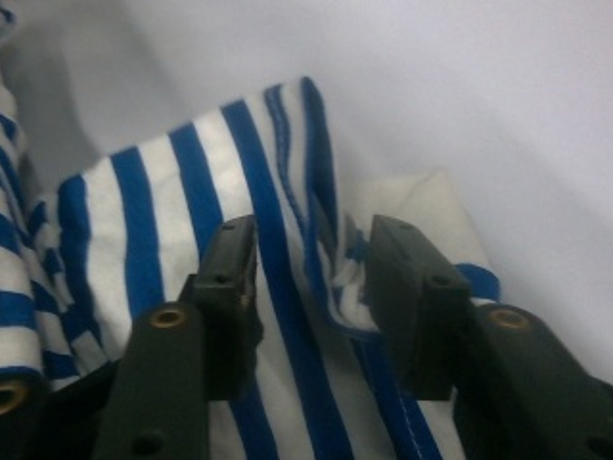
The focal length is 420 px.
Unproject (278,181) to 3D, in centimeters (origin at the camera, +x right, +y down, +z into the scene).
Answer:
(-0.7, -1.3, 10.7)

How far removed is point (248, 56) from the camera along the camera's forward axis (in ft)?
0.56

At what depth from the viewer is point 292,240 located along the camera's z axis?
0.10m

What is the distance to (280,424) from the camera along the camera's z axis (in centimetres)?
9.5

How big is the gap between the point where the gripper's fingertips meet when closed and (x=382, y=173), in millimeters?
53

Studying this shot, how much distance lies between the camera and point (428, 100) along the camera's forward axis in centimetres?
15.9

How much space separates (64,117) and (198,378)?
0.512 feet

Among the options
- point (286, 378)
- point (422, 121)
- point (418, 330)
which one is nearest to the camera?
point (418, 330)

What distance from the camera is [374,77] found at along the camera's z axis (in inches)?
6.47

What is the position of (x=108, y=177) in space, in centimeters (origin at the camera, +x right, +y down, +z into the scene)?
(-5.5, -1.5, 11.1)

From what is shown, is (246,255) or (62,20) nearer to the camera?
(246,255)

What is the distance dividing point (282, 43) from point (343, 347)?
129mm

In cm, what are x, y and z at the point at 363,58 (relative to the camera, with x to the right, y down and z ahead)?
(2.2, -6.8, 16.8)

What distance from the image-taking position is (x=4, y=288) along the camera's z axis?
0.282ft

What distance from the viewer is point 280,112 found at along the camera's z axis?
0.12 m

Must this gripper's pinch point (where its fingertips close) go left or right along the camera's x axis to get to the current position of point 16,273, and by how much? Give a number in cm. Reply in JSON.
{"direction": "left", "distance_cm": 6.5}

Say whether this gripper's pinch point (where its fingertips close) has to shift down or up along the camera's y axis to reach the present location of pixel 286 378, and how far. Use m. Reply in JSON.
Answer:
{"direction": "down", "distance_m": 0.029}

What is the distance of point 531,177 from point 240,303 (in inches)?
4.67

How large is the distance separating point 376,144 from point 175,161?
0.07 metres

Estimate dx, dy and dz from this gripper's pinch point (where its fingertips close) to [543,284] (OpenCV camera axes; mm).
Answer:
(73, 10, 21)

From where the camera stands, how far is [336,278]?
103mm

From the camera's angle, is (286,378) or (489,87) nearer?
(286,378)

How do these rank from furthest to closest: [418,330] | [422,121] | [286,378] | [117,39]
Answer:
[117,39]
[422,121]
[286,378]
[418,330]

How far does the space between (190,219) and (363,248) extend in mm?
44

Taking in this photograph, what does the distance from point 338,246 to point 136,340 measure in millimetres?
58

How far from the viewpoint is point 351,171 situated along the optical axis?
15.0cm

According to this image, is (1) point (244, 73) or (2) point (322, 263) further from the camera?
(1) point (244, 73)
